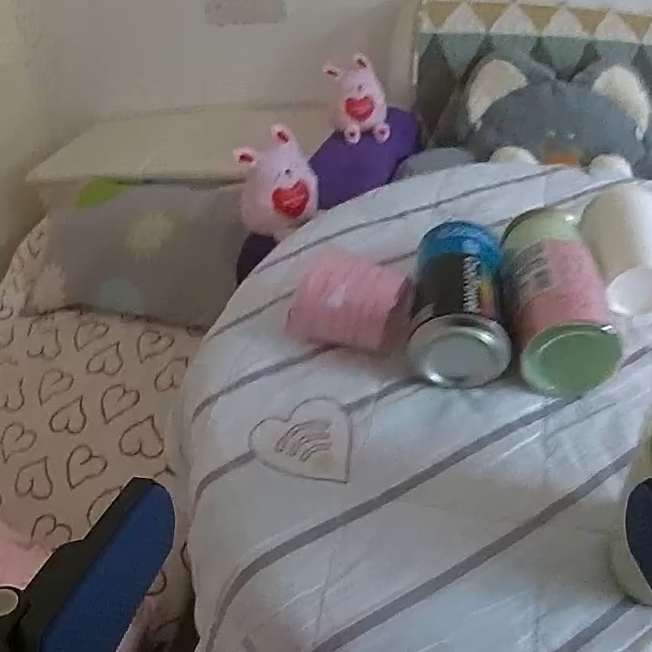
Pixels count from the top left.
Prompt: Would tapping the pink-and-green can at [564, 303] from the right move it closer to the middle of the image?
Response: Yes.

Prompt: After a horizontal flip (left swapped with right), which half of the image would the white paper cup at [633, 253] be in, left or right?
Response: Left.

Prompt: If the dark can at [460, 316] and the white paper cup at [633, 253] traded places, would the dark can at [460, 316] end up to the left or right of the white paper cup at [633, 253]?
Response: Right.

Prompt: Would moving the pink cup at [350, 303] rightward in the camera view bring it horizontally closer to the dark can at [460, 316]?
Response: Yes.

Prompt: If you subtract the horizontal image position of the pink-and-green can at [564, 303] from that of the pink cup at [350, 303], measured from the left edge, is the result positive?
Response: No.

